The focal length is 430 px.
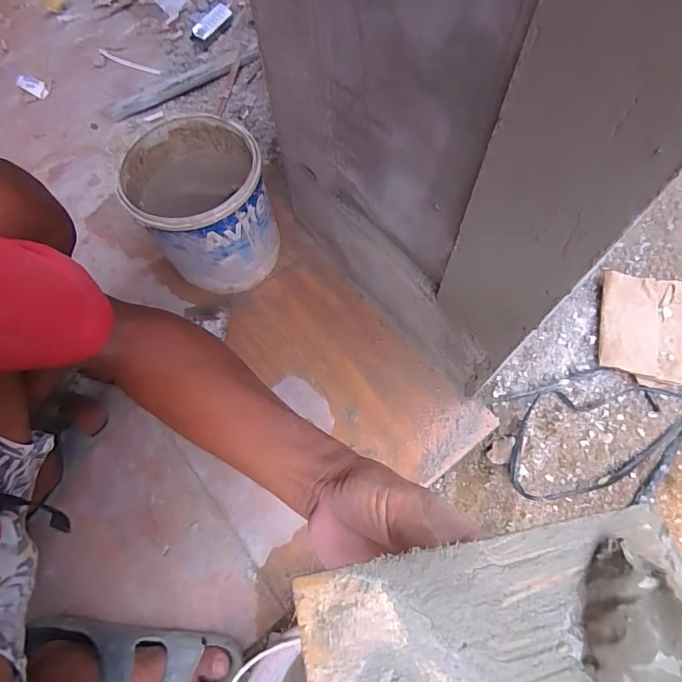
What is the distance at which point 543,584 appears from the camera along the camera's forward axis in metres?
0.180

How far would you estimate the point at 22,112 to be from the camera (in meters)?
0.831

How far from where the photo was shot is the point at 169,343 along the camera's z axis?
0.335 metres

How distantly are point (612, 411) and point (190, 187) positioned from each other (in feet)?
2.283

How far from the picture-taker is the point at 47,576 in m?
0.542

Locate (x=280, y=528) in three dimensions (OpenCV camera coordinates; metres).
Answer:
(-0.080, 0.244, 0.567)

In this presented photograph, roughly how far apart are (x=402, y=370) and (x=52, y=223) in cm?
45.6

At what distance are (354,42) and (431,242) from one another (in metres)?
0.199

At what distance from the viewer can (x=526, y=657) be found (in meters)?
0.170

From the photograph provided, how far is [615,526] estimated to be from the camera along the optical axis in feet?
0.626

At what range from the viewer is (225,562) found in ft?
1.813

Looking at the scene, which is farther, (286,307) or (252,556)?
(286,307)

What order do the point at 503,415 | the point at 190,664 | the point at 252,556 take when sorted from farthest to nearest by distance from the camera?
the point at 503,415 → the point at 252,556 → the point at 190,664

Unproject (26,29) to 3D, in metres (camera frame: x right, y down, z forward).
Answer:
(-0.667, -0.660, 0.920)

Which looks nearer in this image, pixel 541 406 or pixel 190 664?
pixel 190 664

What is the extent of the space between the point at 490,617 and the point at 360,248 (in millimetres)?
497

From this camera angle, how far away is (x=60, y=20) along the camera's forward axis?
3.040 ft

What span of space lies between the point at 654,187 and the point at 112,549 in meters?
0.667

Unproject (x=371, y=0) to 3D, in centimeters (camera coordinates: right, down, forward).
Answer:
(2.4, -26.2, 33.4)

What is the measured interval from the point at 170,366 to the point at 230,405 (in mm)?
60

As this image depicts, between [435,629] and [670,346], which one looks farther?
[670,346]

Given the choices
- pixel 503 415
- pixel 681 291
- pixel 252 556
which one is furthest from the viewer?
pixel 681 291

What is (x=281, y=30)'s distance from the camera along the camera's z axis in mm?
426
